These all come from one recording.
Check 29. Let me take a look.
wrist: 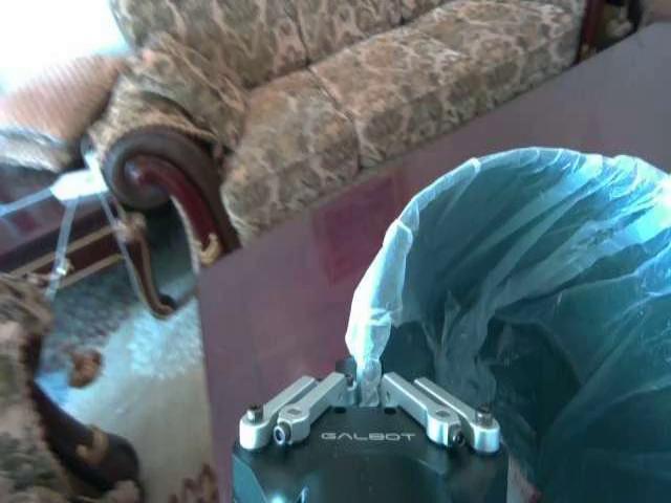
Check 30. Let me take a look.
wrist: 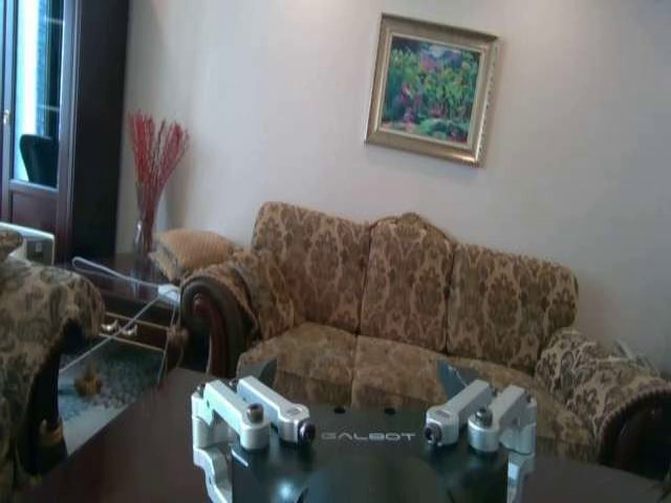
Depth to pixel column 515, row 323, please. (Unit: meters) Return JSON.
{"value_m": 2.03}

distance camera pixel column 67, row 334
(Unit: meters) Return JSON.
{"value_m": 1.14}

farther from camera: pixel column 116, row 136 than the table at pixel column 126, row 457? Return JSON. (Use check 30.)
{"value": true}

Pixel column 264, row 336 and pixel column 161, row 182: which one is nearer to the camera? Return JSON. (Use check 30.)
{"value": "pixel column 264, row 336"}

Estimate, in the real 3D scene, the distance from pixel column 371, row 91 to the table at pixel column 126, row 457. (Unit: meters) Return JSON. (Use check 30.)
{"value_m": 2.09}

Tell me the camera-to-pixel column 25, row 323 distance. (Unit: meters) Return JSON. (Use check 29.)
{"value_m": 0.73}

